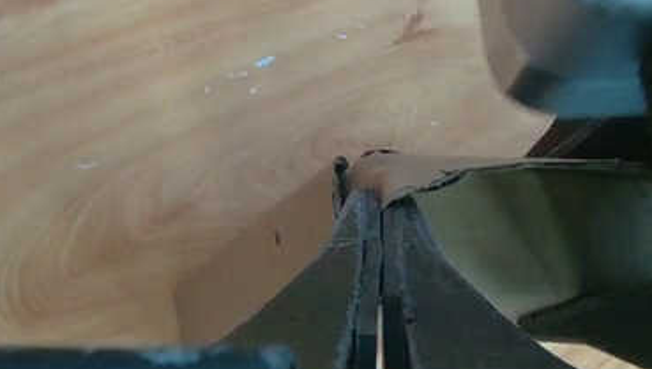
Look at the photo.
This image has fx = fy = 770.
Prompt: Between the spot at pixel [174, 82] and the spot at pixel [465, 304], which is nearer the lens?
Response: spot at pixel [465, 304]

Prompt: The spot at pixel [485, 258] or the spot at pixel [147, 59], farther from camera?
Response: spot at pixel [147, 59]

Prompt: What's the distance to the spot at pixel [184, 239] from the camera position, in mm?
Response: 274

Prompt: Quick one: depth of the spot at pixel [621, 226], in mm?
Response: 176

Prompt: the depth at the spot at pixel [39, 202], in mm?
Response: 258

